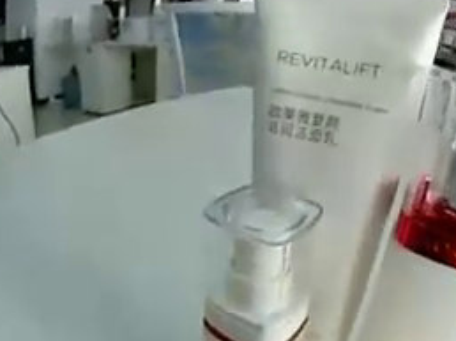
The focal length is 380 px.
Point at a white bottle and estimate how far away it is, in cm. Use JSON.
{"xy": [255, 315], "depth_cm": 10.4}
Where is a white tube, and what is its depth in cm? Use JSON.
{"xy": [350, 45], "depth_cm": 9.4}
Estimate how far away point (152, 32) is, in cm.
280.8
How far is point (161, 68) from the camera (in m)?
2.72
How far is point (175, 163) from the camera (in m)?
0.45
